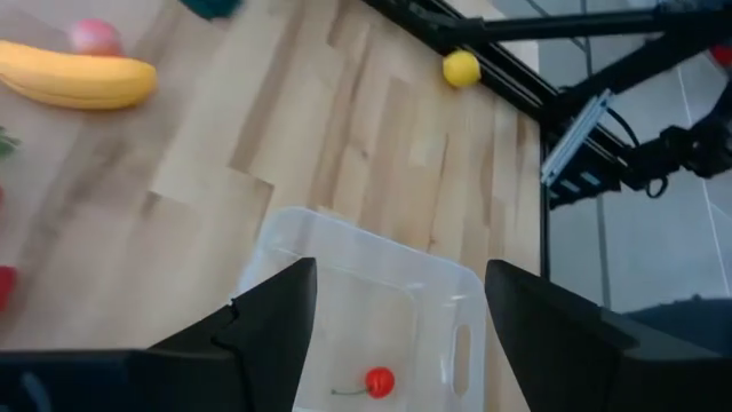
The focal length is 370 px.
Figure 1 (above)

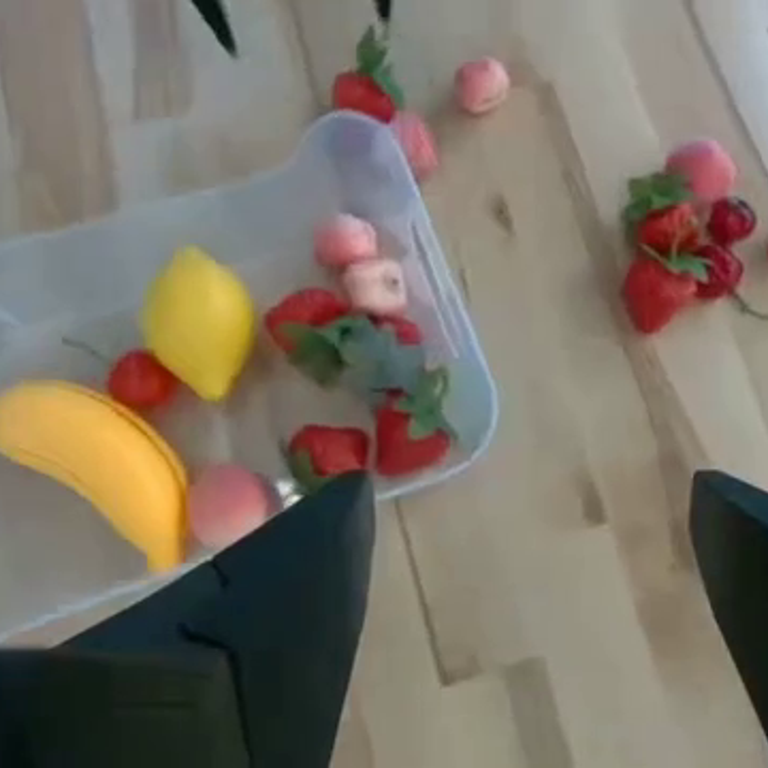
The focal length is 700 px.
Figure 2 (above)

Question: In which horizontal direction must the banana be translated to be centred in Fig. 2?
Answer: right

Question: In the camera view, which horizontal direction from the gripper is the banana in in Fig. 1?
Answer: left

